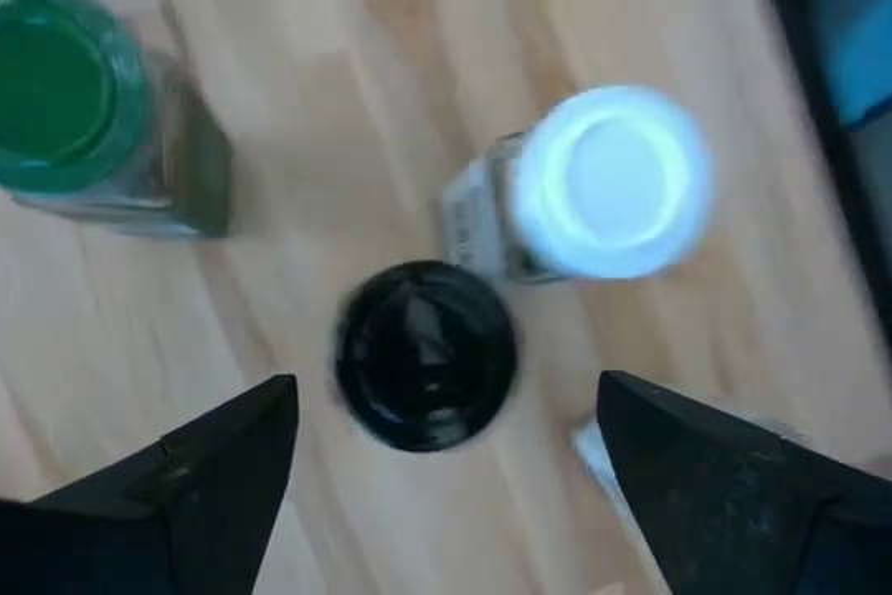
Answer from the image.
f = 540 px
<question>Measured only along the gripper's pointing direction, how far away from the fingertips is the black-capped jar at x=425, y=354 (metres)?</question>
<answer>about 0.014 metres</answer>
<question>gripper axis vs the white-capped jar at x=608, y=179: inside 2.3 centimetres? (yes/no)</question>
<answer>no</answer>
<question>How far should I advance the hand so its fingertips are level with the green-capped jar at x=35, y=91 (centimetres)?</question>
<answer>about 1.9 centimetres</answer>
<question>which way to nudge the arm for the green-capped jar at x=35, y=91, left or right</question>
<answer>left</answer>
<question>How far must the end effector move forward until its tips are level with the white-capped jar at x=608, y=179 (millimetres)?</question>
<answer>about 29 millimetres</answer>
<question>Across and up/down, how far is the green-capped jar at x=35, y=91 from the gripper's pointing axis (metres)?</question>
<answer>0.083 metres left, then 0.059 metres up</answer>
